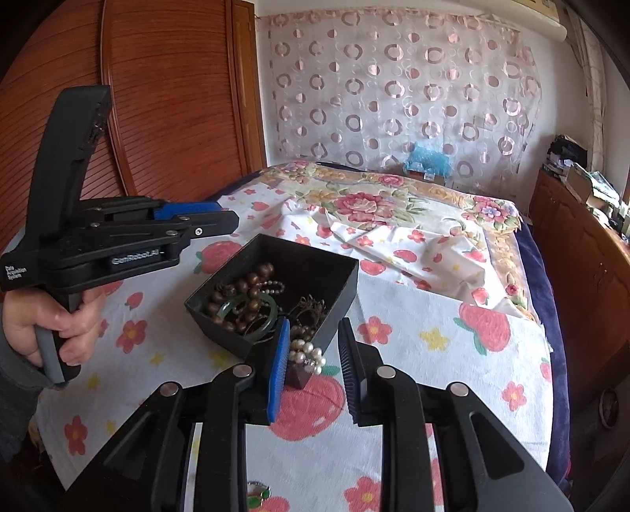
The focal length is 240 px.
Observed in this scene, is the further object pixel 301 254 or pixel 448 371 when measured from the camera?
pixel 301 254

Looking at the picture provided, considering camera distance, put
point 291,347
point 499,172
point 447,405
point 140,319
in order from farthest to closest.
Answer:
point 499,172 → point 140,319 → point 291,347 → point 447,405

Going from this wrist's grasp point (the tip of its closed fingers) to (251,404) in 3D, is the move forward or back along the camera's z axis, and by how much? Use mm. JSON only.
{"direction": "back", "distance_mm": 65}

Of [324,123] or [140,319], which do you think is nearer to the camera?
[140,319]

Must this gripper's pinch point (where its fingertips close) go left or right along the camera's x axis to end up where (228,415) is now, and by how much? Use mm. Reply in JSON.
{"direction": "left", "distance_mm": 25}

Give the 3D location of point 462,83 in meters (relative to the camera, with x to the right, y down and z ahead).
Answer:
(1.085, -1.328, 1.139)

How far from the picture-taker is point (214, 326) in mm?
192

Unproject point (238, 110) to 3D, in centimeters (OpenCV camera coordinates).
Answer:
(-40.9, -83.7, 107.5)

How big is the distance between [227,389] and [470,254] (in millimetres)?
731

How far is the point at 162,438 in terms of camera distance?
43mm

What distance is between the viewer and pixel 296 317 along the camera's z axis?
0.25 metres

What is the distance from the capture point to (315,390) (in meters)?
0.20

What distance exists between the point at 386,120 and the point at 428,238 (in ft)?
4.31

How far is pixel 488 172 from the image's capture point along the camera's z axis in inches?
56.41

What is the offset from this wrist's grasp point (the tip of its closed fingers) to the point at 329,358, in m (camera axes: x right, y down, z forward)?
(0.014, 0.053, 0.091)

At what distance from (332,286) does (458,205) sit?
107.5 centimetres

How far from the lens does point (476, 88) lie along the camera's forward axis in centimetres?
109.8

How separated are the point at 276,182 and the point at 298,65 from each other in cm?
131.6

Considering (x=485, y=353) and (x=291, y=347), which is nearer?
(x=291, y=347)

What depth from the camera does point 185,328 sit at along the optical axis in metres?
0.25

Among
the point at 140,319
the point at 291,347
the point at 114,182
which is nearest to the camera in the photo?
the point at 291,347

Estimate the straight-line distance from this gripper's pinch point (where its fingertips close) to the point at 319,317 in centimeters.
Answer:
11.2

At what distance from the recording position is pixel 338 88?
1.57 metres

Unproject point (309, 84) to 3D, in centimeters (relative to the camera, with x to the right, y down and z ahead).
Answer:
(-3.9, -152.1, 163.2)

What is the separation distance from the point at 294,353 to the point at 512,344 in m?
0.25

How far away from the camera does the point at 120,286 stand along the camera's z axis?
312 millimetres

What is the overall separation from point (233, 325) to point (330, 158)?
205.9 cm
